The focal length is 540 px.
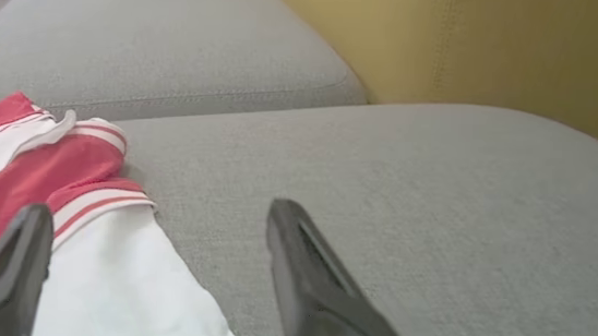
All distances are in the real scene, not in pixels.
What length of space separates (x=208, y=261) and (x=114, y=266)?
0.05 metres

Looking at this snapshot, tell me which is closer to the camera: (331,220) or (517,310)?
(517,310)

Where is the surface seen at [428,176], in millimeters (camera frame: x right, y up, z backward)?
(77, -5, -368)

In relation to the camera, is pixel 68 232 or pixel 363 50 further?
pixel 363 50

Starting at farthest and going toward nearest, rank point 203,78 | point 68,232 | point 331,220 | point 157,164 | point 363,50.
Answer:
point 363,50 → point 203,78 → point 157,164 → point 331,220 → point 68,232

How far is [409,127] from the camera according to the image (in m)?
0.45

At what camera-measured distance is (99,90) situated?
1.924ft

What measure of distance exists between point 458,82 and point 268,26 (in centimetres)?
27.1

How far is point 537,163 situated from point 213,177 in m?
0.21

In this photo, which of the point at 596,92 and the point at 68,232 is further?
the point at 596,92

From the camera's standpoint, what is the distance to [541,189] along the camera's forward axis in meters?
0.37

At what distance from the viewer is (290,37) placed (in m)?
0.74

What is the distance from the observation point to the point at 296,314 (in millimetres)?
92

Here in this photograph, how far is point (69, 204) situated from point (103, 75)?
37.8cm

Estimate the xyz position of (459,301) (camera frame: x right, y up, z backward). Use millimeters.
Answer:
(70, -60, -267)

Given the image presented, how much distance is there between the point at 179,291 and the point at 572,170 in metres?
0.28

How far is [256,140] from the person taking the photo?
40.2 centimetres

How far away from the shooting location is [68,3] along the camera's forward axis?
0.85m

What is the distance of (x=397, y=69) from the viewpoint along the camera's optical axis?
67.0 cm

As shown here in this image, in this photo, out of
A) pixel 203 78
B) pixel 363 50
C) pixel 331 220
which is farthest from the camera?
pixel 363 50

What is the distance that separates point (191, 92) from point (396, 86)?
240mm

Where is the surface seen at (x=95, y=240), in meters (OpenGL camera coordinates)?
(-0.100, -0.037, -0.254)

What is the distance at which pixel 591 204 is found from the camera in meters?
0.36
